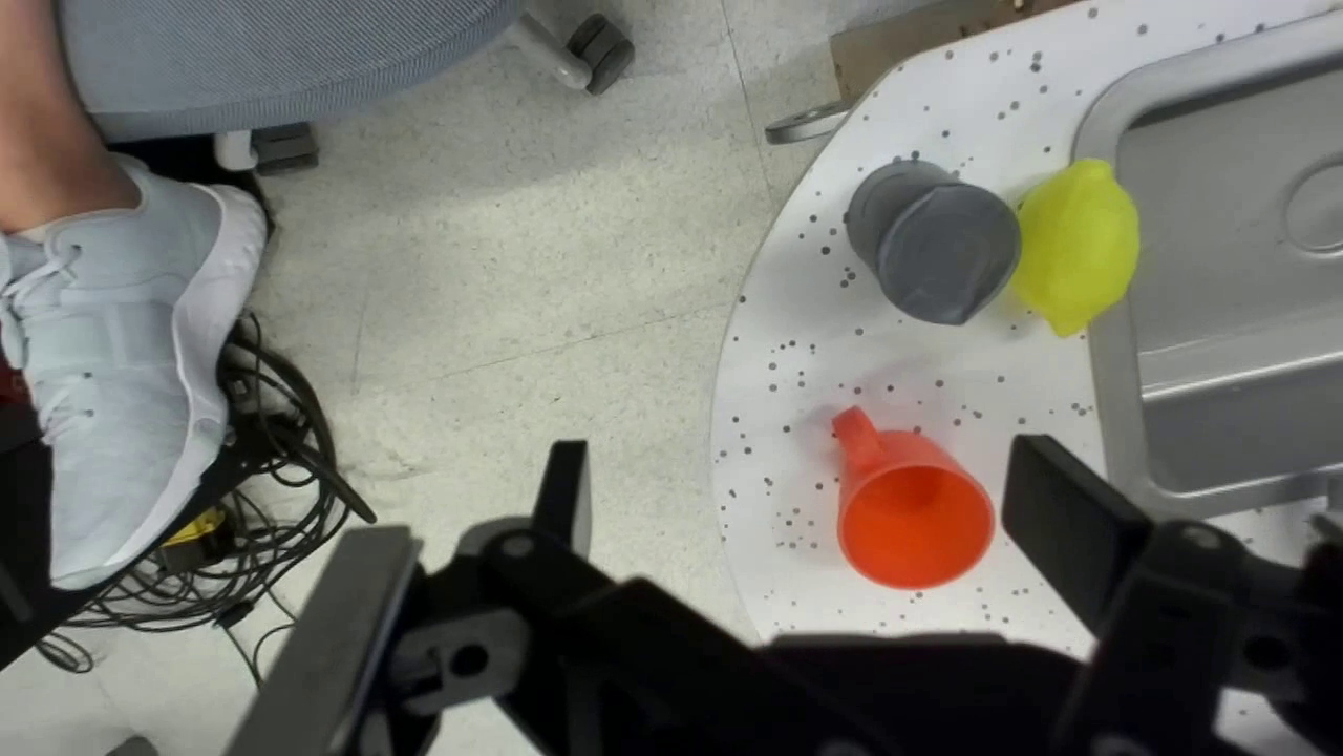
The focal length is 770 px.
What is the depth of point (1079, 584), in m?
0.135
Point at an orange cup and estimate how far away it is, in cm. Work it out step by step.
Position in the image: (916, 507)
Opposite edges: (911, 433), (919, 588)
Span in the image = √((919 − 911)² + (588 − 433)²) = 155 px
True span ≈ 6.0 cm
Depth = focal length × true span ÷ span in the image = 770 × 6.0 ÷ 155 = 29.8 cm
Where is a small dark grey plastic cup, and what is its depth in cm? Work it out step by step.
Position in the image: (935, 232)
Opposite edges: (897, 306), (959, 181)
Span in the image = √((959 − 897)² + (306 − 181)²) = 140 px
True span ≈ 4.0 cm
Depth = focal length × true span ÷ span in the image = 770 × 4.0 ÷ 140 = 22.0 cm
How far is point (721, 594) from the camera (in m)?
1.076
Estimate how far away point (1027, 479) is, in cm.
15.4
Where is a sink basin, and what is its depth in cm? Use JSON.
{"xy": [1214, 129], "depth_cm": 32.5}
